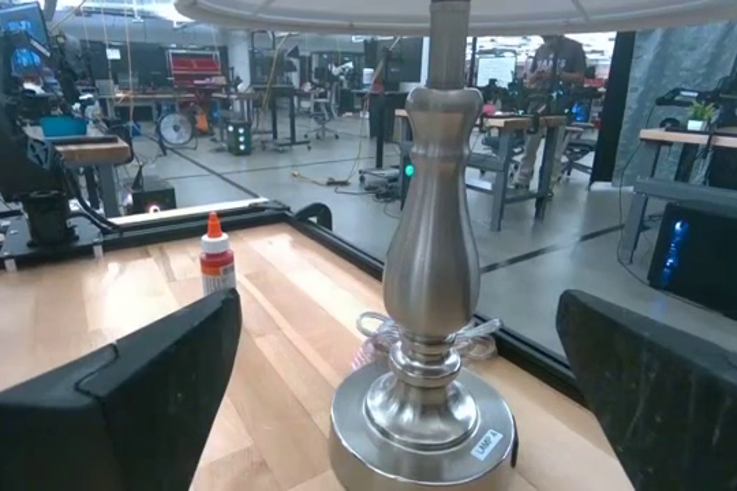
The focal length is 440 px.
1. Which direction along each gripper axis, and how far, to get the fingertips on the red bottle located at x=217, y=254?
left 5.8 in; down 4.4 in; forward 12.8 in
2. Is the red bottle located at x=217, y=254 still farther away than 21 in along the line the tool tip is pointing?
no
